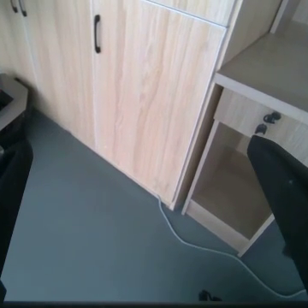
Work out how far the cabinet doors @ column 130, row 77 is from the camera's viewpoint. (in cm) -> around 80.9 cm
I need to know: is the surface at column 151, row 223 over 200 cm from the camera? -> no
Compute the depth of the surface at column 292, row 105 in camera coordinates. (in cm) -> around 61.1 cm
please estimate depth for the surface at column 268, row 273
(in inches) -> around 38.3 in
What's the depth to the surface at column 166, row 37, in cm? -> around 68.3 cm
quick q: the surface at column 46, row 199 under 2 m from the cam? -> yes
